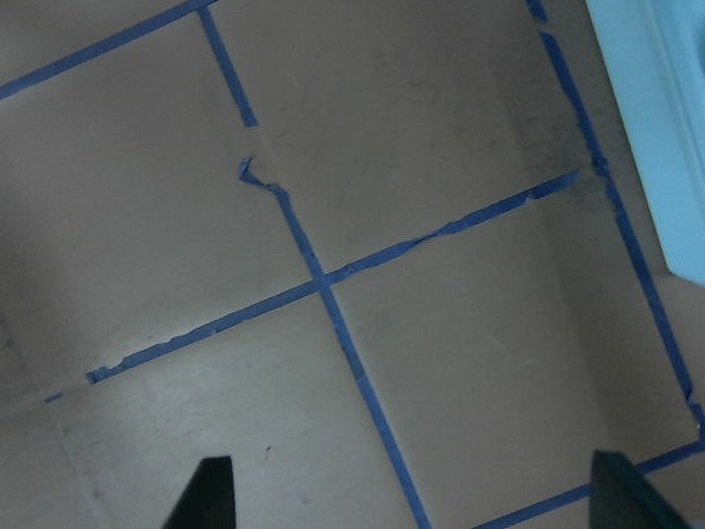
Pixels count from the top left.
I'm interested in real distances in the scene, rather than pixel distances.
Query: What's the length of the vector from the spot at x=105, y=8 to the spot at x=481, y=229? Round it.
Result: about 34 centimetres
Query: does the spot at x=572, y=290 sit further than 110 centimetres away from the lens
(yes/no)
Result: no
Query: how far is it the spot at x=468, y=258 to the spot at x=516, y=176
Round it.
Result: about 7 centimetres
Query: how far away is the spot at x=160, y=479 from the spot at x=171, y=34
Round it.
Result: about 36 centimetres
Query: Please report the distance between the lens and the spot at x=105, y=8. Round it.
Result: about 46 centimetres
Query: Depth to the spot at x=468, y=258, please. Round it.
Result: about 46 centimetres
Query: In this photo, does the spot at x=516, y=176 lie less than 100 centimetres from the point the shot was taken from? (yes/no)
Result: yes
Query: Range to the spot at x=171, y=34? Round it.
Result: about 46 centimetres
